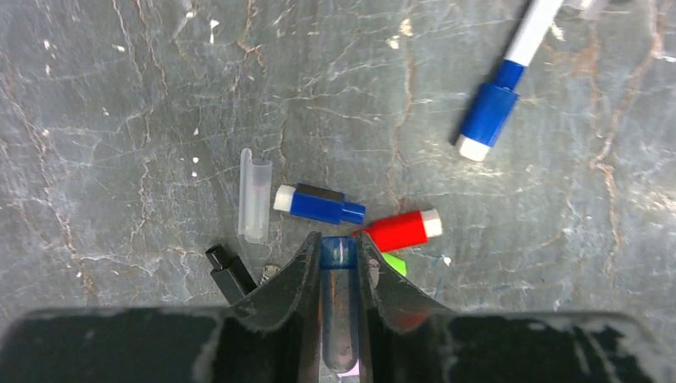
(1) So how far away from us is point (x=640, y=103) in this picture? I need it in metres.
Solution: roughly 0.151 metres
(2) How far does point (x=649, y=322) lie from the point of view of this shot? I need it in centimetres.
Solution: roughly 19.0 centimetres
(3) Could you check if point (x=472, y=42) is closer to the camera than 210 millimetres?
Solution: yes
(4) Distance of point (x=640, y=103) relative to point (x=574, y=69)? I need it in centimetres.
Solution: roughly 3.3 centimetres
